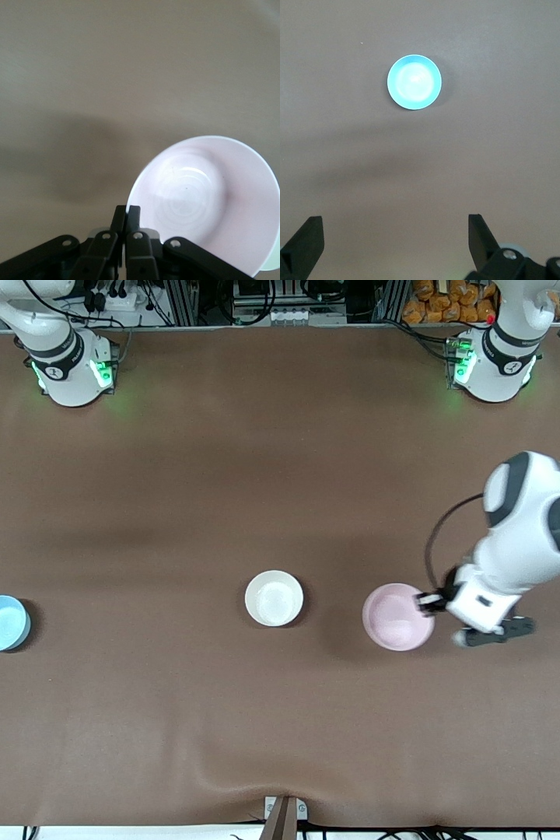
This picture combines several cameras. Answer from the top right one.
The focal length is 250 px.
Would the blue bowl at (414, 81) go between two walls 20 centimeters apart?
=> yes
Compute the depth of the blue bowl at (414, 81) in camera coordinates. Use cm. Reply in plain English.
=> I'd estimate 58.0 centimeters.
